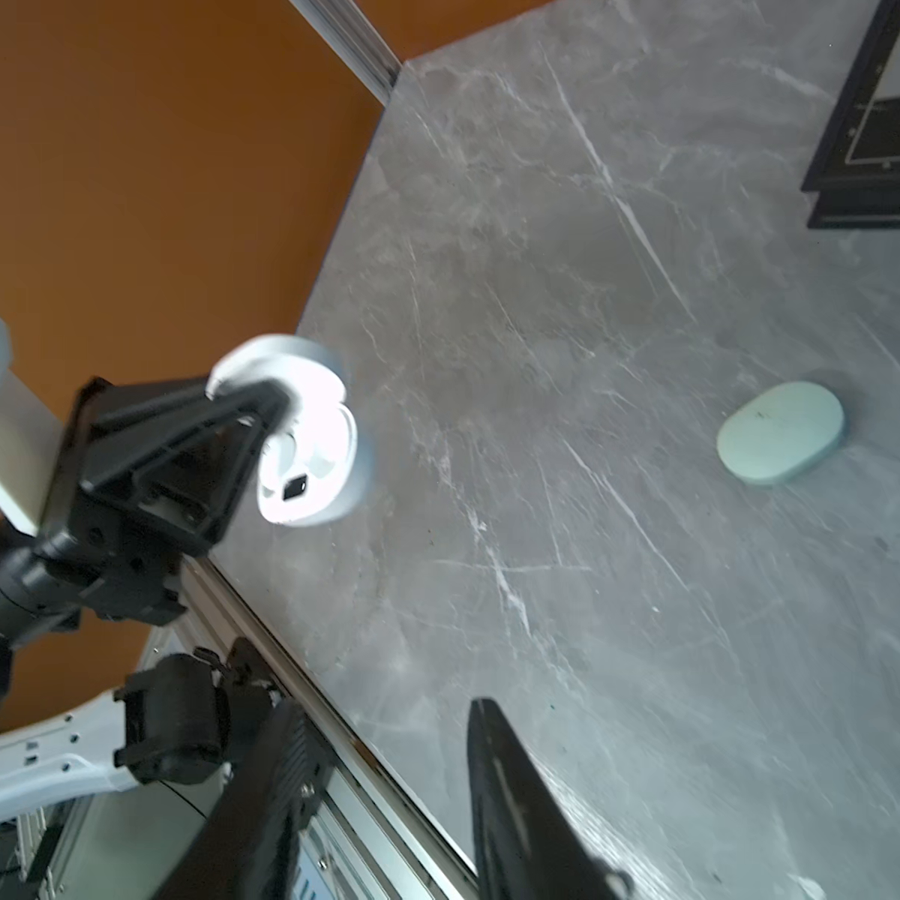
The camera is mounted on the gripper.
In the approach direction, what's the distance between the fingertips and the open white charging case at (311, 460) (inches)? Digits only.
4.0
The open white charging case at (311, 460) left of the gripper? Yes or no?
yes
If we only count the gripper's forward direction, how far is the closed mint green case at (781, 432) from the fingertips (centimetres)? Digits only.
18.0
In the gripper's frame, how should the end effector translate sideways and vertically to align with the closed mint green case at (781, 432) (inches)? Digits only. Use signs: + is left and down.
-8.6, 1.3
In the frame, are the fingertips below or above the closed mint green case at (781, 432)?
below
